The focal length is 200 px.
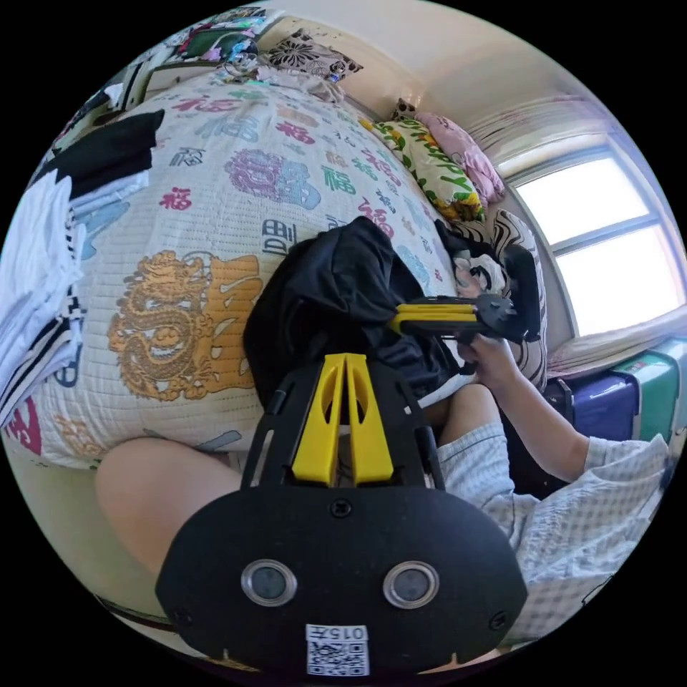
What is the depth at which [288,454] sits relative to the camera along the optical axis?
0.066 meters

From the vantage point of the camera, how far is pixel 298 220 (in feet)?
0.925

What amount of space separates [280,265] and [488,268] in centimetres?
77.8

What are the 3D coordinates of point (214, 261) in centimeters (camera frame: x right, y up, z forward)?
(-15.7, 10.6, 19.5)

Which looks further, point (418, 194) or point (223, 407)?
point (418, 194)

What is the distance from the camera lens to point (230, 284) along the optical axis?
0.206 meters

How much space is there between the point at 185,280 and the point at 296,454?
0.223 meters

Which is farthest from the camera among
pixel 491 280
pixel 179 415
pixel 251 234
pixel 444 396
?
pixel 491 280

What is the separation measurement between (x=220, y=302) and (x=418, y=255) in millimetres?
530

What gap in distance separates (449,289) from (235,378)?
69.0 cm

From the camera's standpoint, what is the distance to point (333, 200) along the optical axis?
347mm

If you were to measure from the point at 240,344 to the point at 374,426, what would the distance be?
0.183 m

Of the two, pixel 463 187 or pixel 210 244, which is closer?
pixel 210 244

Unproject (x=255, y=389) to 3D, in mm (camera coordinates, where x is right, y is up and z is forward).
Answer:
(-100, -43, 206)

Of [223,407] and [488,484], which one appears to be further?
[488,484]

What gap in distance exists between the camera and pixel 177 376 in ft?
0.510

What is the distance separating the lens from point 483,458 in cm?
33.9

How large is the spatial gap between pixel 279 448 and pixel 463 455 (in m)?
0.449

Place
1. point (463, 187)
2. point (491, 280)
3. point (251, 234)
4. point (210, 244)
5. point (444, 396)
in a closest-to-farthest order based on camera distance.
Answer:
point (210, 244)
point (251, 234)
point (444, 396)
point (491, 280)
point (463, 187)

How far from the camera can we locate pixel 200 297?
18.1 cm

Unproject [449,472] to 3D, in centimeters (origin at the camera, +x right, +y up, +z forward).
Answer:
(21.0, -24.5, 33.0)

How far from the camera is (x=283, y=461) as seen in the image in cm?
6.3

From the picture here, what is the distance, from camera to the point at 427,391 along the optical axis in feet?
1.362
